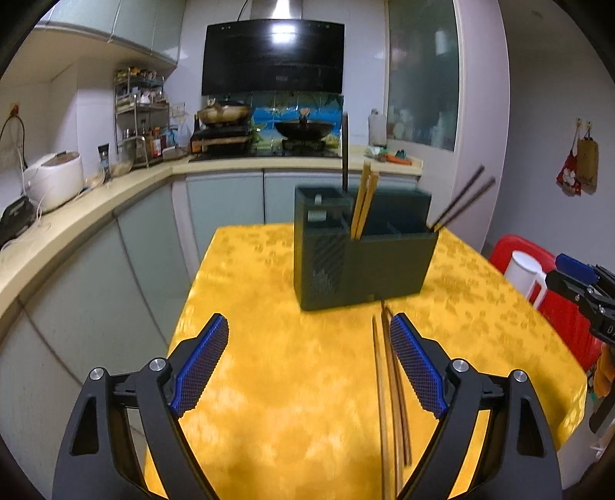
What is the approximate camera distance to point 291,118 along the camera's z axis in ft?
4.391

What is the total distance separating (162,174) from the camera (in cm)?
81.2

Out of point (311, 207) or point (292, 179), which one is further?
point (292, 179)

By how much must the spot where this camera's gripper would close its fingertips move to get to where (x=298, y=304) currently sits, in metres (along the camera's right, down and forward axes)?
(-0.013, 0.039, 0.219)

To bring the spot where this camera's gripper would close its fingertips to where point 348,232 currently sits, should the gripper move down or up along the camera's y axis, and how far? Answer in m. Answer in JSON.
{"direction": "up", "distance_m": 0.062}

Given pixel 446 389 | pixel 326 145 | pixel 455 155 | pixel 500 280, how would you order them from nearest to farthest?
pixel 446 389 → pixel 500 280 → pixel 455 155 → pixel 326 145

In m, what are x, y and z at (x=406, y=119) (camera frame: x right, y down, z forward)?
(0.570, -0.782, 1.112)

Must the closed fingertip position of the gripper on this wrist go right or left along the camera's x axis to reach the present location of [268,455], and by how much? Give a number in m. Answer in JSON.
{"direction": "left", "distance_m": 0.035}

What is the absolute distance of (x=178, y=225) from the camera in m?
1.052

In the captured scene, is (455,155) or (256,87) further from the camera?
(256,87)

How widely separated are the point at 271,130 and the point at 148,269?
1111mm

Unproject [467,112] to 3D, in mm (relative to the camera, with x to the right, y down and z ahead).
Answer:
(628, -556, 640)

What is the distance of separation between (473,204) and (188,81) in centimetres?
178.6

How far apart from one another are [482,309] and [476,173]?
0.773 ft

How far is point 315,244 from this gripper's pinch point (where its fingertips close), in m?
0.157

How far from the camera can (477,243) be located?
3.119ft

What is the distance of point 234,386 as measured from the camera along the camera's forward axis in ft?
0.739

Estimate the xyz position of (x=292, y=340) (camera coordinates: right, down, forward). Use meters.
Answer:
(-0.019, 0.109, 0.290)

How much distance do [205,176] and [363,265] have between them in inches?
35.74

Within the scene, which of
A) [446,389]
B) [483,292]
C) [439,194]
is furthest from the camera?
[439,194]

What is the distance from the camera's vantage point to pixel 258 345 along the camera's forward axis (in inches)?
10.99

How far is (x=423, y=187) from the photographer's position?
3.348 feet

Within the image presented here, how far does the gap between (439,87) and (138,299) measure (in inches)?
59.34

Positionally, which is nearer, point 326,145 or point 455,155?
point 455,155

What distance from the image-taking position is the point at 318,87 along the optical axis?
1146mm

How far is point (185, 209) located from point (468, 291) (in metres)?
1.133

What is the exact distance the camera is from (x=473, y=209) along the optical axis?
854mm
